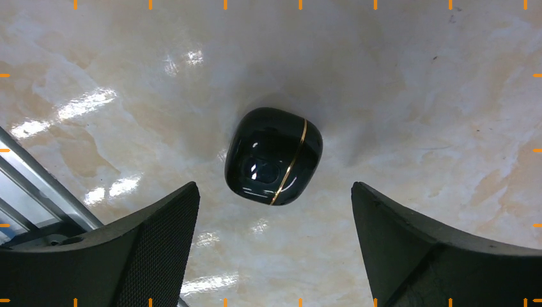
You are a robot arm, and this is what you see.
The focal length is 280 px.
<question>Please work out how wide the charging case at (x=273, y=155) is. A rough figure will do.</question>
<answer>4 cm</answer>
